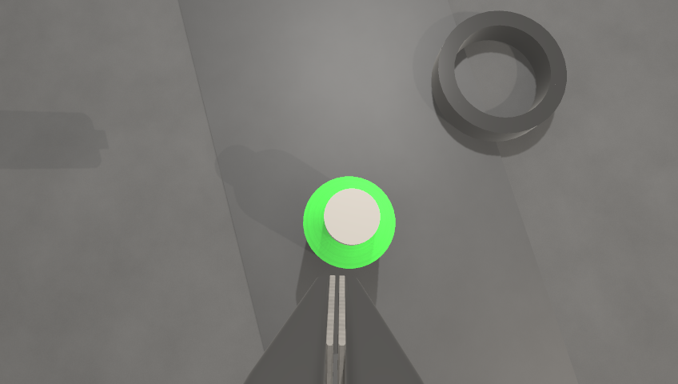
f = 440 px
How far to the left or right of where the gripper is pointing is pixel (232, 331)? 8.2 centimeters to the left.
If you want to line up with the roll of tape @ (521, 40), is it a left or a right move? Right.
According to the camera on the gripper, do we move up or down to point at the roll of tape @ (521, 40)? Up.
